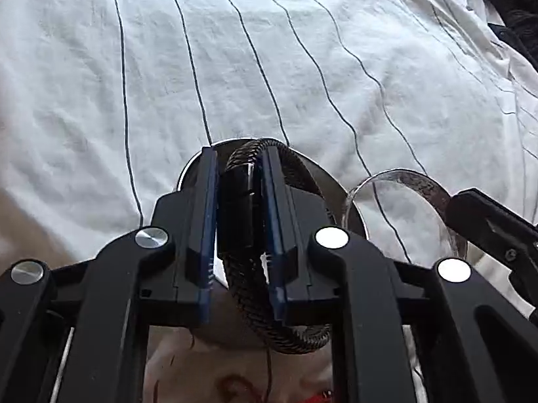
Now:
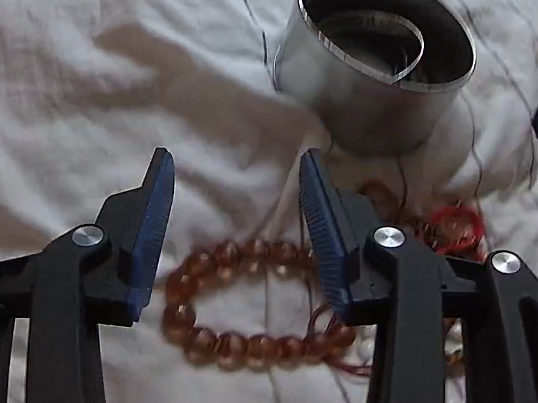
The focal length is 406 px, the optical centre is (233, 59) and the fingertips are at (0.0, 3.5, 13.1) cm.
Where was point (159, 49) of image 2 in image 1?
[20, 222]
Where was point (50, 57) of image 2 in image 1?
out of view
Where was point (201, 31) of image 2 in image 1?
[70, 200]
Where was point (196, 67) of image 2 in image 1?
[53, 249]
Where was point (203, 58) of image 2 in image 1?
[61, 240]
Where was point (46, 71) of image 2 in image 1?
out of view
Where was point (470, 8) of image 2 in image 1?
[376, 178]
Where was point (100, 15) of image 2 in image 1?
out of view
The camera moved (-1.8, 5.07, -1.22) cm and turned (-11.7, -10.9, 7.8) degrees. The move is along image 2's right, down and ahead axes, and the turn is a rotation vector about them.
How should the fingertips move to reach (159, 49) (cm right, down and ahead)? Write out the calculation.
Match in image 1: (20, 222)
Lens distortion: too large to triangulate
Depth ≈ 18.1 cm
Right of the camera = (x − centre x) × depth / focal length = (159 − 233) × 18.1 / 406 = -3.3 cm
Down from the camera = (y − centre y) × depth / focal length = (49 − 59) × 18.1 / 406 = -0.4 cm
Offset = (right, down, depth) − fingertips = (-3.3, -0.4, 18.1) − (0.0, 3.5, 13.1) = (-3.3, -3.9, 5.0) cm
Between the fingers? no
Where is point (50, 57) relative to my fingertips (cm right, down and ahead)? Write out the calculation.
Match in image 1: out of view, so can't triangulate
Depth ≈ 17.4 cm
Right of the camera ≈ -8.4 cm
Down from the camera ≈ -0.1 cm
Offset = (right, down, depth) − fingertips = (-8.4, -0.1, 17.4) − (0.0, 3.5, 13.1) = (-8.4, -3.6, 4.3) cm
Between the fingers? no
